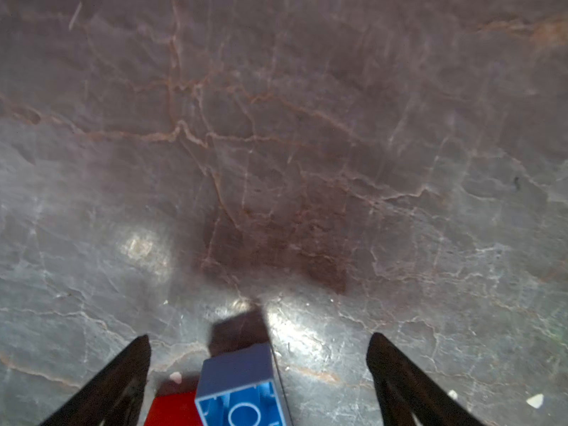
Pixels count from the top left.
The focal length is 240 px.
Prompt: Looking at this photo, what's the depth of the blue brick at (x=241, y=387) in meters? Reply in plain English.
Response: Maybe 0.091 metres.

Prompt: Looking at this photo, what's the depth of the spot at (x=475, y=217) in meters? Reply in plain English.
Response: Maybe 0.119 metres.

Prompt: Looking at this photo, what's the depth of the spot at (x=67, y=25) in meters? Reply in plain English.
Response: Maybe 0.080 metres.

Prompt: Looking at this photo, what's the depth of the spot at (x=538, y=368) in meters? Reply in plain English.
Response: Maybe 0.142 metres.

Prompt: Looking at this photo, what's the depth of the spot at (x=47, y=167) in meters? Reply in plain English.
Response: Maybe 0.087 metres.

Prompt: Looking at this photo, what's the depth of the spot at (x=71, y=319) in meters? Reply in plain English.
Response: Maybe 0.100 metres.

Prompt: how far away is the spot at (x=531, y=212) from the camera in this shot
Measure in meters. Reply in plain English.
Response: The depth is 0.122 metres.

